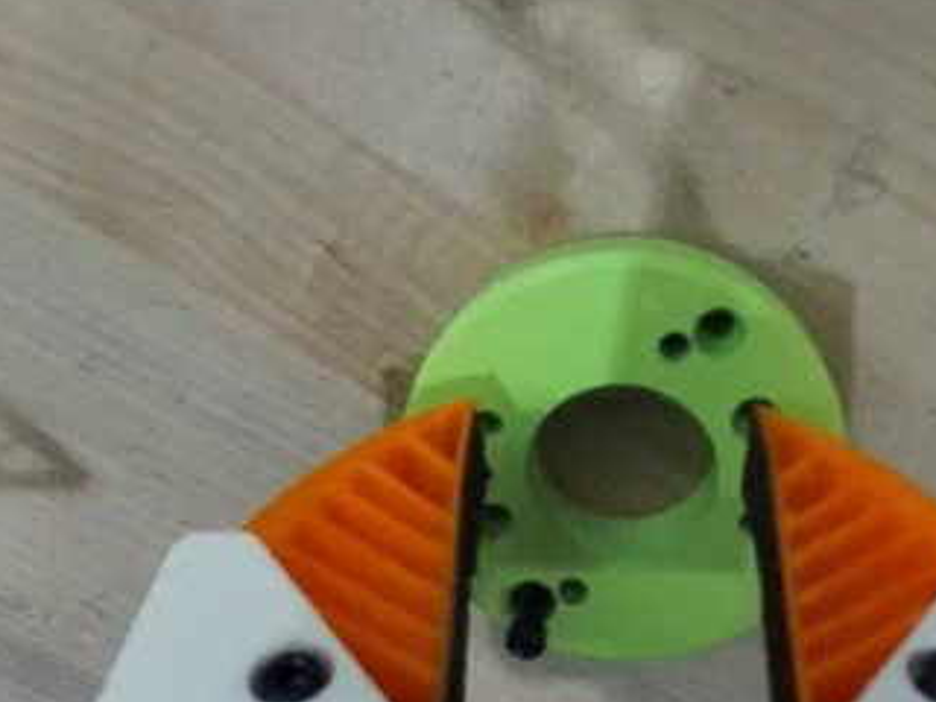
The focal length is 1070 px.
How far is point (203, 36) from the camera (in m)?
0.207
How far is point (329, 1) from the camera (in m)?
0.203
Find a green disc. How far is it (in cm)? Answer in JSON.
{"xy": [630, 311], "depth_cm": 19.9}
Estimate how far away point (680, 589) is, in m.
0.218
